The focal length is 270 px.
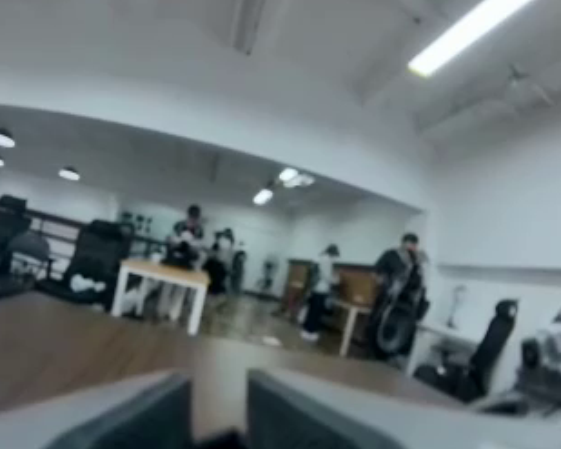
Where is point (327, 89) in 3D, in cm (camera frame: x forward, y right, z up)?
(314.4, 60.0, 158.6)

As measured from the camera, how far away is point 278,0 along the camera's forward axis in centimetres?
214.1

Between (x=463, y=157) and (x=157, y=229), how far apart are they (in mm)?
4574

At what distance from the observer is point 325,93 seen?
3.128 metres

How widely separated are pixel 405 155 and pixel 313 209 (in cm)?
195.2

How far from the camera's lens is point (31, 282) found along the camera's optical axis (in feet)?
4.608

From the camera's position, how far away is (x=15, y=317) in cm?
39.4

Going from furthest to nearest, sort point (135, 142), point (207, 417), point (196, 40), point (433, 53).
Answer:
point (135, 142) > point (196, 40) > point (433, 53) > point (207, 417)

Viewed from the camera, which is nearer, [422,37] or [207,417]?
[207,417]

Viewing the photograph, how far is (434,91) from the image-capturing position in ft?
9.627

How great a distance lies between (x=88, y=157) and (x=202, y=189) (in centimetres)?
213.3

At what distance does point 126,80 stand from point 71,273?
6.671 ft

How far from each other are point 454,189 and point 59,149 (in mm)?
6070

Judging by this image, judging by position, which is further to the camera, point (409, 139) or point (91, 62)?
point (409, 139)

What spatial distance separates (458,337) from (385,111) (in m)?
2.702

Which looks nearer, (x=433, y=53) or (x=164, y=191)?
(x=433, y=53)

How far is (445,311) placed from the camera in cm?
303.7

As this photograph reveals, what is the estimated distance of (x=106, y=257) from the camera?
2.094m

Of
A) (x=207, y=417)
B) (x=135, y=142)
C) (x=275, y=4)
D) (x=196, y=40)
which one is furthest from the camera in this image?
(x=135, y=142)

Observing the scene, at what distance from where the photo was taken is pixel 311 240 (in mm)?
4908

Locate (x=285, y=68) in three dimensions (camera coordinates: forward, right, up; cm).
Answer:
(300.1, 11.9, 181.3)

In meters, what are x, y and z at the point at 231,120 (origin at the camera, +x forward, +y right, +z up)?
(2.709, -0.477, 1.077)

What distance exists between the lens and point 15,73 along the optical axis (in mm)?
1950
